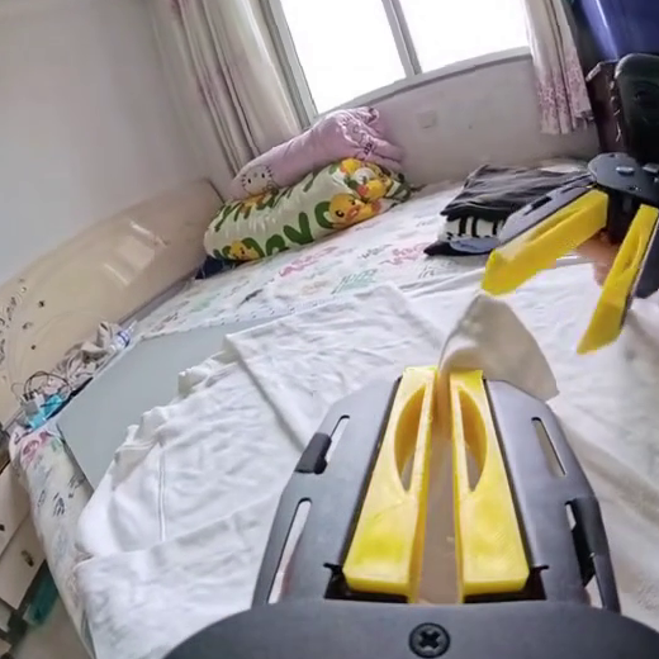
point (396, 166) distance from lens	2.26 metres
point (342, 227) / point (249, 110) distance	1.57 metres
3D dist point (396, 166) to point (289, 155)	0.71 metres
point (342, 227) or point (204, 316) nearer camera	point (204, 316)
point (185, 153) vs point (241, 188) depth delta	0.66 metres
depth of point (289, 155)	2.10 metres
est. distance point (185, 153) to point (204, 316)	2.39 metres
